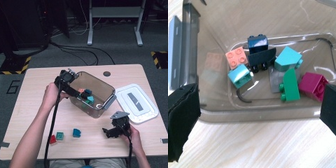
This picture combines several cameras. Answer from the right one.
true distance the green brick at pixel (290, 85) to the dark blue brick at pixel (257, 43): 8.6 cm
range to the green brick at pixel (290, 85): 22.7 cm
the green brick at pixel (290, 85) real width: 2.7 cm
the magenta brick at pixel (313, 85) z distance from camera: 22.4 cm
